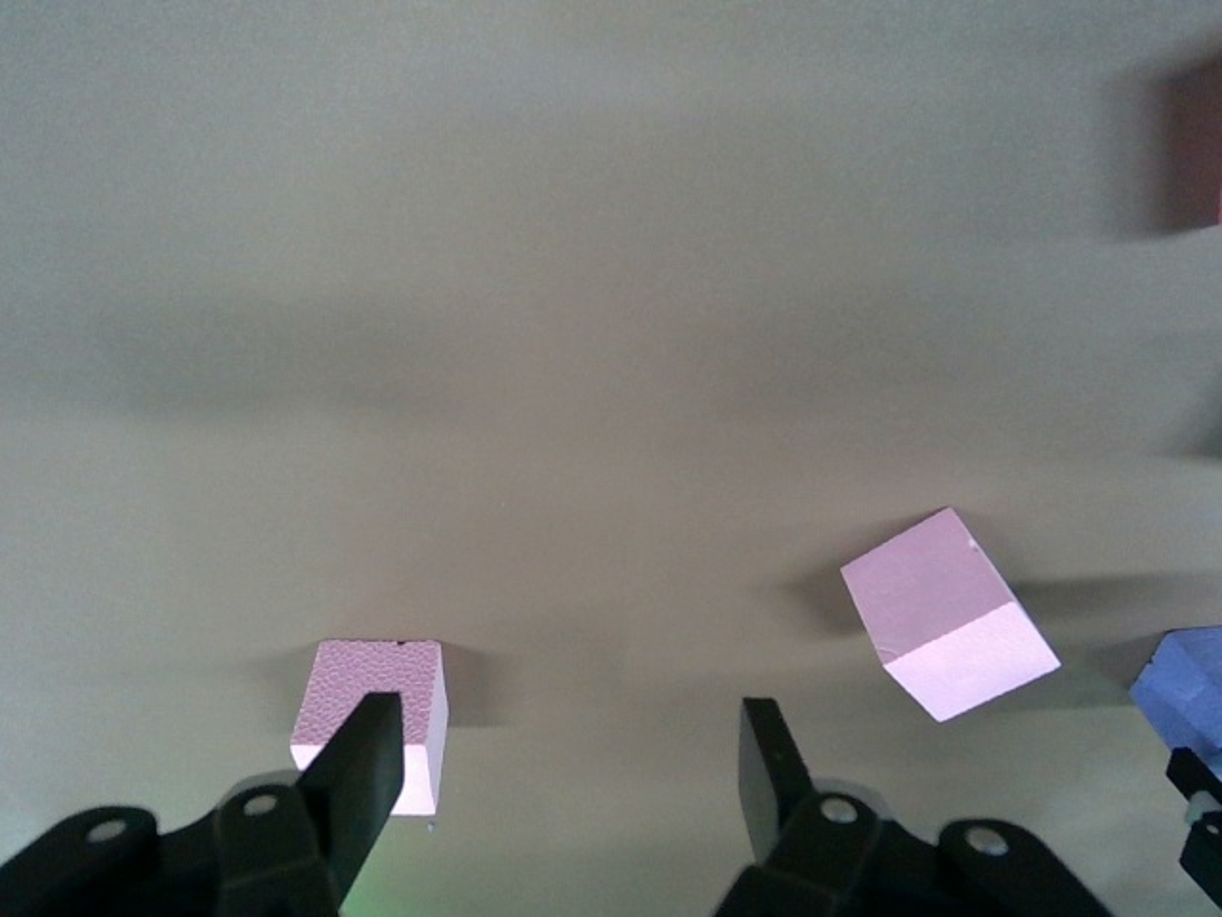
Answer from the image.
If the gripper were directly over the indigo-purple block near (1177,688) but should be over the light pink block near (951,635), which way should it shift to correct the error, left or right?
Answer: left
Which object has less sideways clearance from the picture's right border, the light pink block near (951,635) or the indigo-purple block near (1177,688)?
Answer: the indigo-purple block
